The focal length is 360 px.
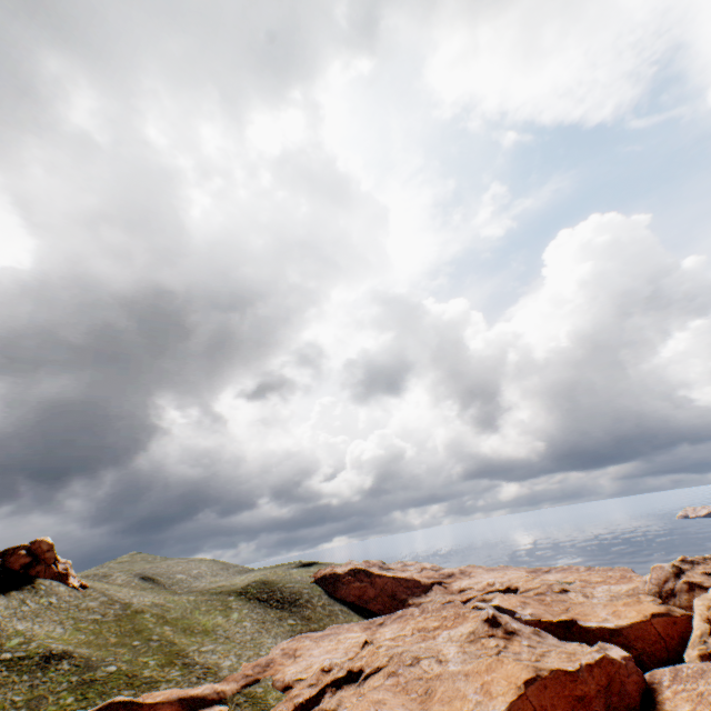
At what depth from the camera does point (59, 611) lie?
55.9 m

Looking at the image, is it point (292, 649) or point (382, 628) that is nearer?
point (292, 649)

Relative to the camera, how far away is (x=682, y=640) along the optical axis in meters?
48.6

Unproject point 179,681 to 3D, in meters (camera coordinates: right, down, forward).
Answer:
(-21.92, 40.59, 44.25)

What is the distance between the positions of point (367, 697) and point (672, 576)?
62.4 m

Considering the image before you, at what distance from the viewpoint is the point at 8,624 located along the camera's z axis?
163 feet

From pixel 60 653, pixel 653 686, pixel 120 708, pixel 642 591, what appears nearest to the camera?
pixel 120 708

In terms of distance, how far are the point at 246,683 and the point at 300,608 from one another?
2304 centimetres

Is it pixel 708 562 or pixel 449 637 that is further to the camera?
pixel 708 562

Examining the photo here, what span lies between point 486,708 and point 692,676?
24.7 m

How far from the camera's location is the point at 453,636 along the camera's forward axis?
170 feet

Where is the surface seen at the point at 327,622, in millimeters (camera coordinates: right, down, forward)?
(-5048, 47607, 63344)

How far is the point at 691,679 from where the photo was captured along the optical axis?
3753 cm

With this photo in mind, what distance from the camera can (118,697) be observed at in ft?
123

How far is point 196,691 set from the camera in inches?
1596

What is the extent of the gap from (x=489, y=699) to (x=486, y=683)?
80.5 inches

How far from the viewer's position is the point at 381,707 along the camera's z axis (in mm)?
33625

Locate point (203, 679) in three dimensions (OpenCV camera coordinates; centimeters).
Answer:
(-1925, 4111, 4512)

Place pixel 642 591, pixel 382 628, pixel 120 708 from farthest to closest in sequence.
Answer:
pixel 642 591 > pixel 382 628 > pixel 120 708

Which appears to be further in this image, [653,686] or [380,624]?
[380,624]

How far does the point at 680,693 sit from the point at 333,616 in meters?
49.3

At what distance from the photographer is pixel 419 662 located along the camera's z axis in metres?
41.8

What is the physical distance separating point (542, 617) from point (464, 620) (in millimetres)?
12037
